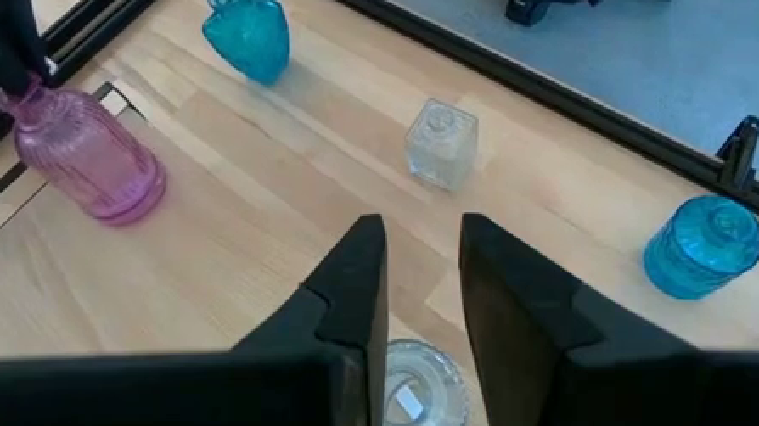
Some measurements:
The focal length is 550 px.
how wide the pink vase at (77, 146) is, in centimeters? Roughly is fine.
In reality, the pink vase at (77, 146) is 6 centimeters wide.

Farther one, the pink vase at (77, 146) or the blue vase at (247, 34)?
Between the pink vase at (77, 146) and the blue vase at (247, 34), the greater distance from the camera belongs to the blue vase.

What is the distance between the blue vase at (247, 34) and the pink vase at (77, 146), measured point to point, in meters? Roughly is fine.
In the real scene, the blue vase at (247, 34) and the pink vase at (77, 146) are separated by 0.26 meters, point to point.

